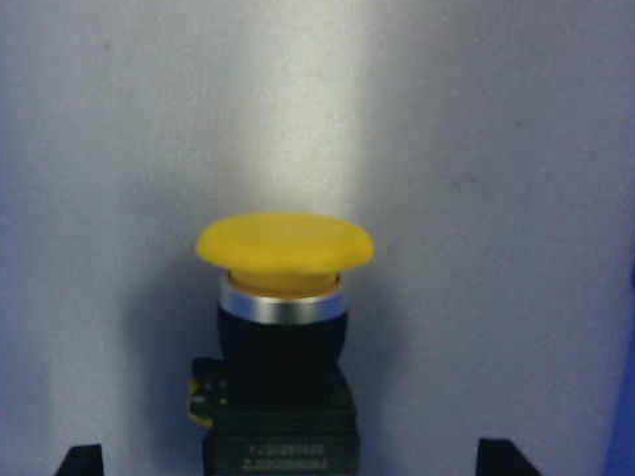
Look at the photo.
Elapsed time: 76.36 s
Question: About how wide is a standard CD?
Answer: A standard CD is about 12 centimetres across.

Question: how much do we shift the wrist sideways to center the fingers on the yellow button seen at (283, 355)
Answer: 0.3 cm left

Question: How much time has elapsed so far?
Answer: The elapsed time is 76.36 s.

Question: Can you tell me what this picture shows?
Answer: A push button with a yellow mushroom-style cap, a silver ring and a dark body lies on a plain grey surface, with dark gripper tips at the bottom corners and blue along the right edge.

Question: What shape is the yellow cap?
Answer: It is a wide, flattened mushroom-like dome with rounded edges.

